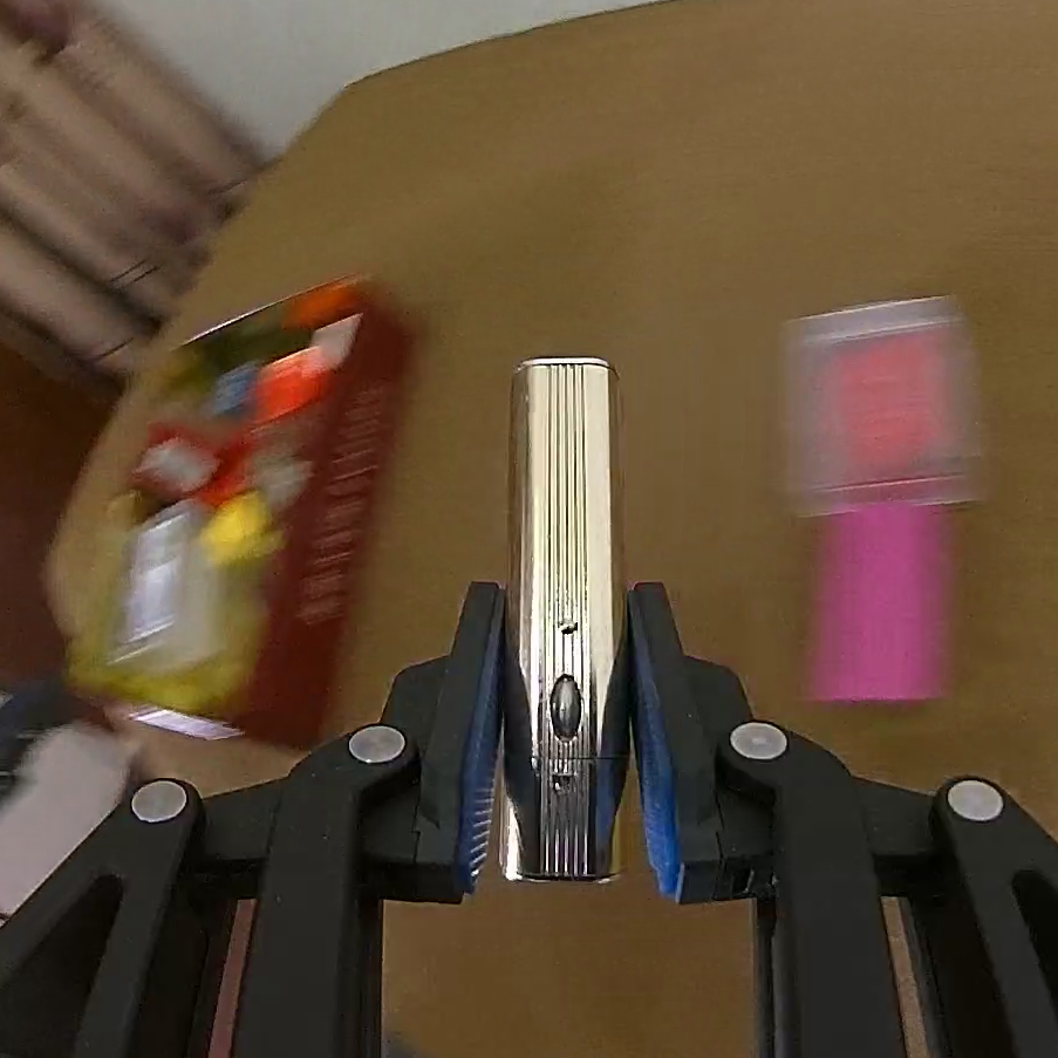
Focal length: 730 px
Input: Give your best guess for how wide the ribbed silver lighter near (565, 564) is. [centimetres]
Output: 1.6 cm
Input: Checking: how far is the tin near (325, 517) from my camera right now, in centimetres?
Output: 35.9 cm
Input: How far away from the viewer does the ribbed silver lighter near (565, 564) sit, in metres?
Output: 0.108 m
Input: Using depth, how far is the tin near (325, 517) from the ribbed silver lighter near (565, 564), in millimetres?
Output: 281 mm
